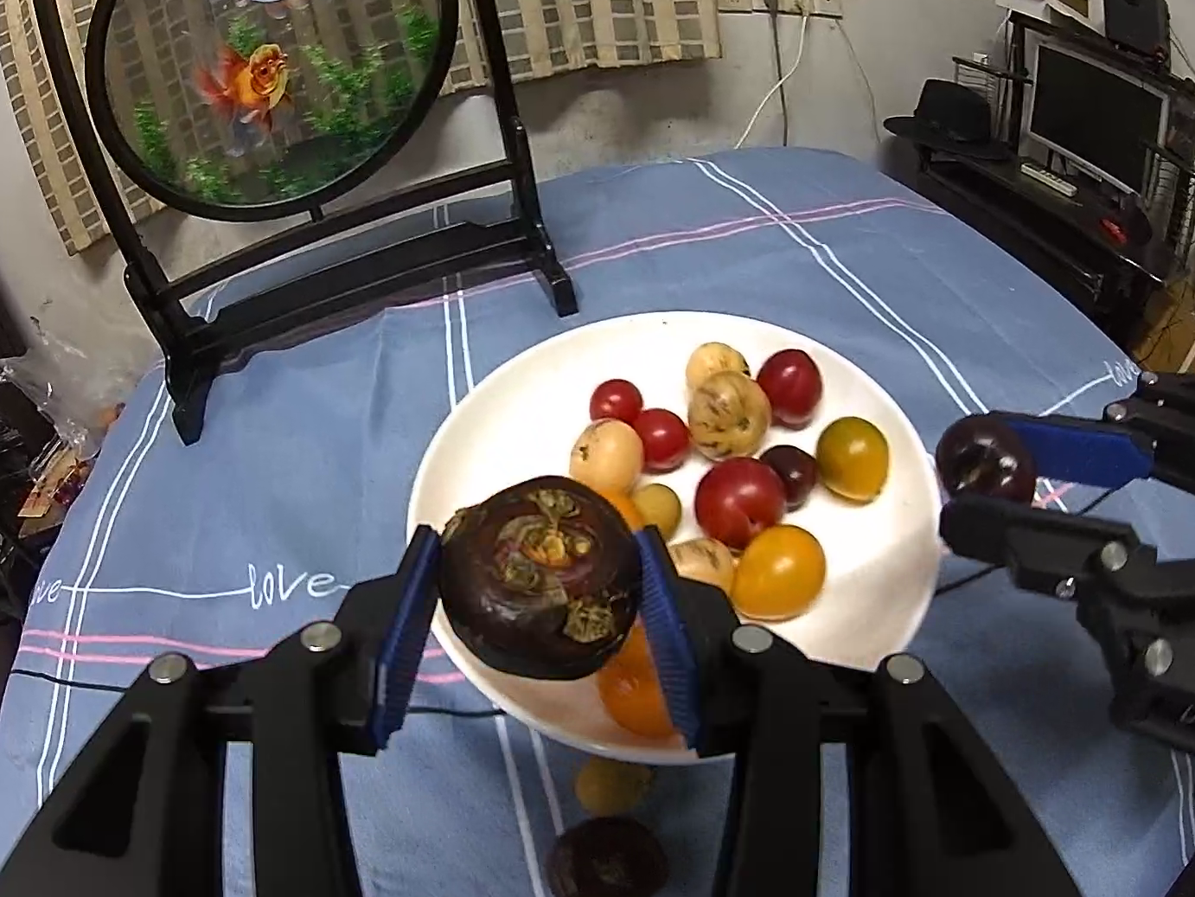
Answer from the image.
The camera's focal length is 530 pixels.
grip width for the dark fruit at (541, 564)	4.2 centimeters
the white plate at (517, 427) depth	30.0 centimeters
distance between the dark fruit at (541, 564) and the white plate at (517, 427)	19.9 centimeters
